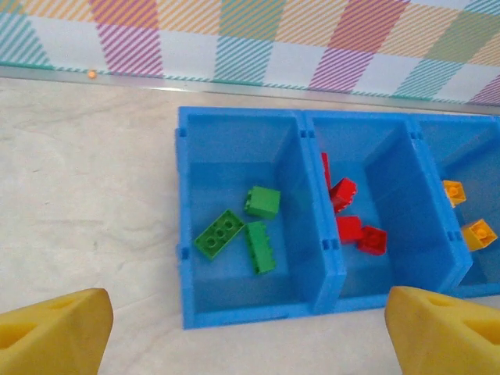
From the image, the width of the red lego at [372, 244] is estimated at 1.3 inches.
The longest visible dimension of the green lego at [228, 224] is 2.5 inches.
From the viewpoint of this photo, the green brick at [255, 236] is 15.2 inches away.
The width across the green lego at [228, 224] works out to 1.2 inches.
